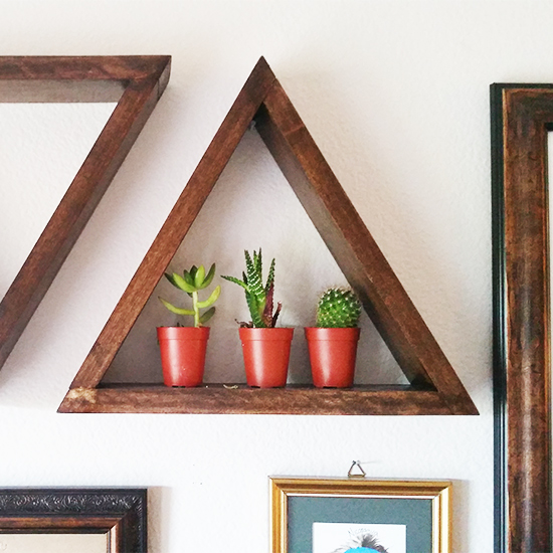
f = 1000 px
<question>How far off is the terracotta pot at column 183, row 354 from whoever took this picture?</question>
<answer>Along the camera's viewing axis, the terracotta pot at column 183, row 354 is 37.5 inches out.</answer>
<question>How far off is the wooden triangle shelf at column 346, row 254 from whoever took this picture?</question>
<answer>Along the camera's viewing axis, the wooden triangle shelf at column 346, row 254 is 38.3 inches out.</answer>
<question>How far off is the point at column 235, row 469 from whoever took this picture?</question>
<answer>Along the camera's viewing axis, the point at column 235, row 469 is 40.0 inches out.</answer>
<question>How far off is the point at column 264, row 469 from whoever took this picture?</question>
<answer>Along the camera's viewing axis, the point at column 264, row 469 is 40.0 inches out.</answer>
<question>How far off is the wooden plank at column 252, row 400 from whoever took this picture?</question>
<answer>Along the camera's viewing axis, the wooden plank at column 252, row 400 is 36.4 inches out.</answer>
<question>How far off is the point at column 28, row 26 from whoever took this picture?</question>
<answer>Along the camera's viewing axis, the point at column 28, row 26 is 40.6 inches out.</answer>
